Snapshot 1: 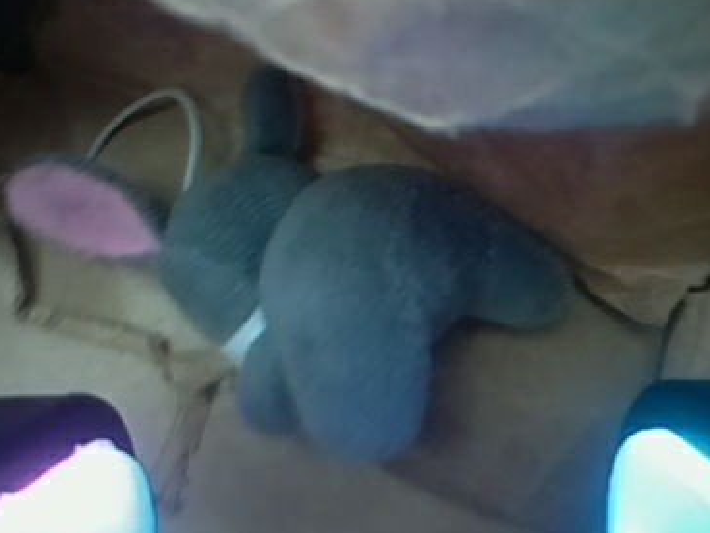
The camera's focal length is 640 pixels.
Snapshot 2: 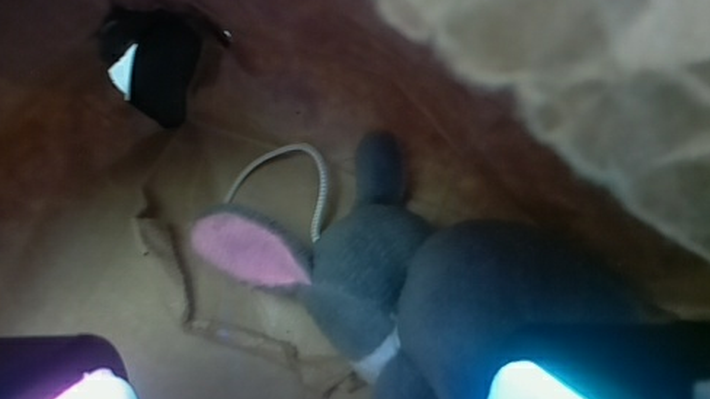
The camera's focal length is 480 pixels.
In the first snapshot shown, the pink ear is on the left.
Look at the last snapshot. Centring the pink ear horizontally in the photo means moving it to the right.
